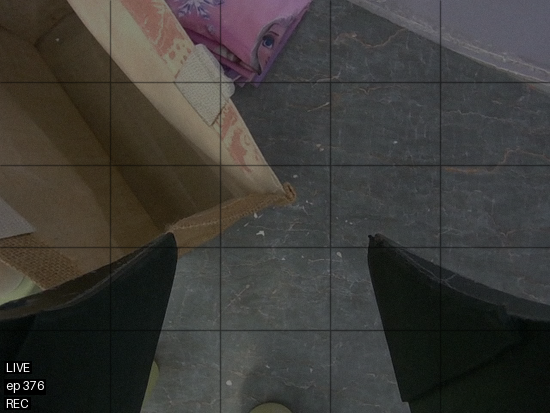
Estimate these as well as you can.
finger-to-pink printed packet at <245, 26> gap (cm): 36.4
